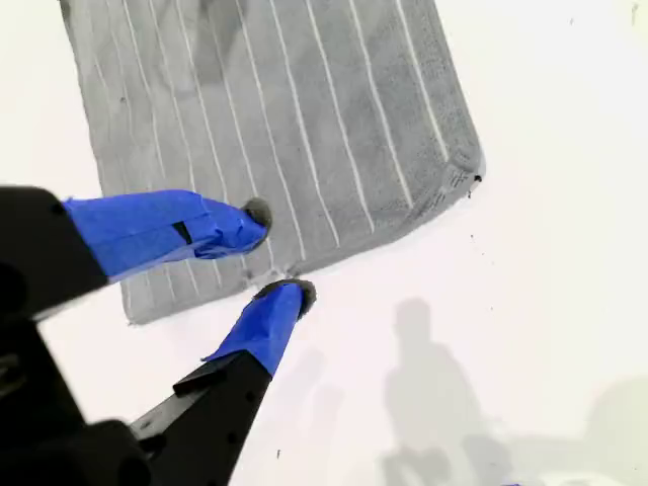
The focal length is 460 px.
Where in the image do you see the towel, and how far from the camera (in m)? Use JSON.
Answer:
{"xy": [282, 112], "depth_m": 0.281}

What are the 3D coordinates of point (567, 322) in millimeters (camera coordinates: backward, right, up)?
(-200, 104, -35)

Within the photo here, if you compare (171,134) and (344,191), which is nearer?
(344,191)

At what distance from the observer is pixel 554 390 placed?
0.202 metres

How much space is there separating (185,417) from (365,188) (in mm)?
186

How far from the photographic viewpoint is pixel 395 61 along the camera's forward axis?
0.237 meters

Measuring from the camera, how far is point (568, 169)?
19.9 centimetres

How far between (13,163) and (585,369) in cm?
51.7

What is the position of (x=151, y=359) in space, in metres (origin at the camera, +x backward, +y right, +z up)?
(-0.343, -0.132, -0.088)

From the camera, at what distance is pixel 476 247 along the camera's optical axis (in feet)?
0.722

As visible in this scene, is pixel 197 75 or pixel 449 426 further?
pixel 197 75

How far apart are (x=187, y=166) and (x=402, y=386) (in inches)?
8.34

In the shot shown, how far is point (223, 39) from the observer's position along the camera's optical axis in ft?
1.020

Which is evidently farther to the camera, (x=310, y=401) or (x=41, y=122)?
(x=41, y=122)

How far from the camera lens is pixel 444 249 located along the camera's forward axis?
0.228 metres

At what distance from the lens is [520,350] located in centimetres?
20.9

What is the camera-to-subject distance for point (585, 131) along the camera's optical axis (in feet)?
0.639

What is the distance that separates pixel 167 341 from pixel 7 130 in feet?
1.020
